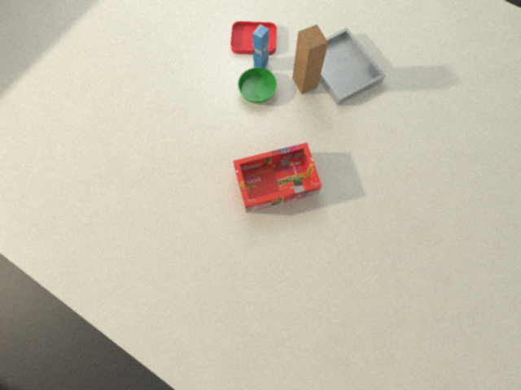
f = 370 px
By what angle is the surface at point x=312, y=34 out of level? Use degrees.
Roughly 0 degrees
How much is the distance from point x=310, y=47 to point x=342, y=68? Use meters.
Roughly 0.150 m
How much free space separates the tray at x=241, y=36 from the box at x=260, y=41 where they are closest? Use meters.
Roughly 0.009 m
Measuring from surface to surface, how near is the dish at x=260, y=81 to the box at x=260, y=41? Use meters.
Roughly 0.005 m
